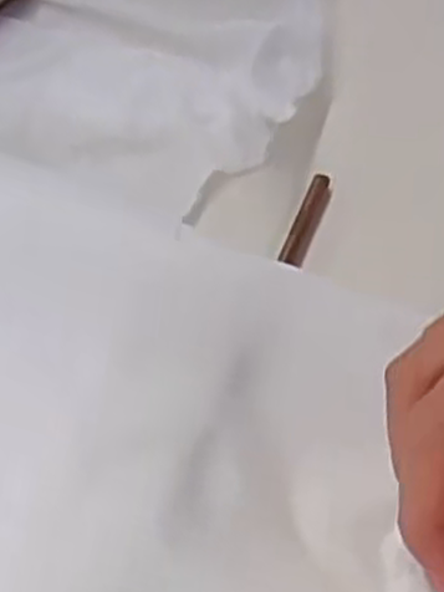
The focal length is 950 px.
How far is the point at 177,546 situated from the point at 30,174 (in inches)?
5.93

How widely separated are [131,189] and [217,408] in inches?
3.83

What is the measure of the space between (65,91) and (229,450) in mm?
182

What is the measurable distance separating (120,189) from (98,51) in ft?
0.291

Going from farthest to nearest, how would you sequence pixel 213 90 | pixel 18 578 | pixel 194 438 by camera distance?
1. pixel 213 90
2. pixel 194 438
3. pixel 18 578

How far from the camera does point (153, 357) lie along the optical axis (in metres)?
0.314

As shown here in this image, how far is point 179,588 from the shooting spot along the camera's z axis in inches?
10.34

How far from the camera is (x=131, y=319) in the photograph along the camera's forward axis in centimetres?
31.9

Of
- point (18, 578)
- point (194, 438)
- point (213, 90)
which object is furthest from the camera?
point (213, 90)

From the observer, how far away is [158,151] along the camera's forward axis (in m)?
0.385

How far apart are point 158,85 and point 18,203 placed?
0.303ft

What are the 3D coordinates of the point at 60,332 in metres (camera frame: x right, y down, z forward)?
(-0.054, 0.012, 0.317)

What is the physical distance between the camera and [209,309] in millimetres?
320

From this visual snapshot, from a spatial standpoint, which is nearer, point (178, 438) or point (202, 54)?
point (178, 438)

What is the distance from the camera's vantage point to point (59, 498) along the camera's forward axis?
0.281 meters

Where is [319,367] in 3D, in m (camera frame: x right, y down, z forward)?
(0.032, 0.024, 0.316)

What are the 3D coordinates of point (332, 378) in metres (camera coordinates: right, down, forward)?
(0.036, 0.028, 0.315)

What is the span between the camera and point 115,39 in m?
0.418

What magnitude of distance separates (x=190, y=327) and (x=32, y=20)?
19.1cm

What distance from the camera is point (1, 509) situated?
0.278 metres

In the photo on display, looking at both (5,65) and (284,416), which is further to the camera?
(5,65)

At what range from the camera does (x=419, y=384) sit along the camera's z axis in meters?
0.260

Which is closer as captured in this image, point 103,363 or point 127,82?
point 103,363
